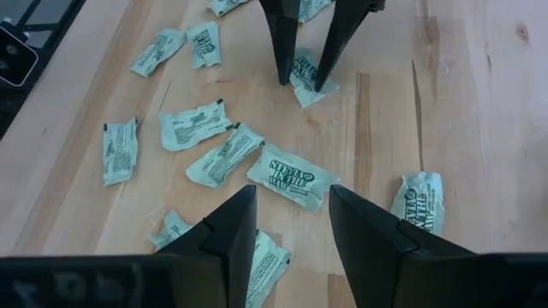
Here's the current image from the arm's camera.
If a divider were set up midway between the packet at (282, 171) and the pale green paper sachet at (191, 125), which compartment would the pale green paper sachet at (191, 125) end up in, from the camera's view: left or right? Answer in JSON.

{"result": "left"}

If the packet at (282, 171) is towed to the right on screen, is it being pulled toward the pale green paper sachet at (191, 125)? Answer in JSON.

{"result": "no"}

